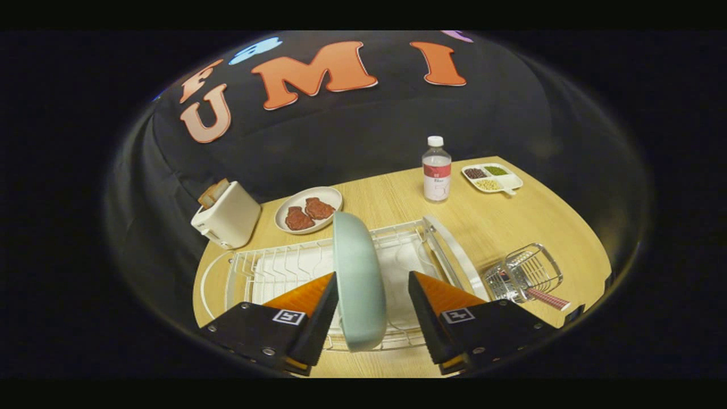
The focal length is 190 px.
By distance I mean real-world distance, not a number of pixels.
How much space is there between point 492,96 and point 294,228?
78.3 centimetres

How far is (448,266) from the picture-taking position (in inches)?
8.67

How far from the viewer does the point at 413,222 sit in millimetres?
300

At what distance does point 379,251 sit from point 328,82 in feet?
1.690

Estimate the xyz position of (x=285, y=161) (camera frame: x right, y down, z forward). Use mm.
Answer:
(-276, -195, 560)

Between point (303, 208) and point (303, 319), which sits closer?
point (303, 319)

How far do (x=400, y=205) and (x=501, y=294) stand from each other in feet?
1.036

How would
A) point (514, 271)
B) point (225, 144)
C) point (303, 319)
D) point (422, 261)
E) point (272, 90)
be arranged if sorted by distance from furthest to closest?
point (225, 144) > point (272, 90) > point (422, 261) > point (514, 271) > point (303, 319)

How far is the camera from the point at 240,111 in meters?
0.401

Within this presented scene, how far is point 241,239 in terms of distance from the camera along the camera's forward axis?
421mm

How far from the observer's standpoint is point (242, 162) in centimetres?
54.2

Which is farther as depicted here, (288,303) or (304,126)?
(304,126)

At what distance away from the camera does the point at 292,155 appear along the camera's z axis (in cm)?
54.9

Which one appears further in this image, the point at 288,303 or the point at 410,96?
the point at 410,96

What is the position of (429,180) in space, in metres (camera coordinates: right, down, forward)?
(0.130, -0.076, 0.373)

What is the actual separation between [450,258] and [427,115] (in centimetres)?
46.8

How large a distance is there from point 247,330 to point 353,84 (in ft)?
1.896

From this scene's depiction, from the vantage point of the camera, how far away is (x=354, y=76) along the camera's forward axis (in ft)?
1.242

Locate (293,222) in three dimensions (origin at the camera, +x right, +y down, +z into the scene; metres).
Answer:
(-0.192, 0.033, 0.453)

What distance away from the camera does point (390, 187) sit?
51.9cm

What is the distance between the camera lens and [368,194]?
0.510 metres

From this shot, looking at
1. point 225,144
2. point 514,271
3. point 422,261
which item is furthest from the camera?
point 225,144

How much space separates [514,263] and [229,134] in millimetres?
841
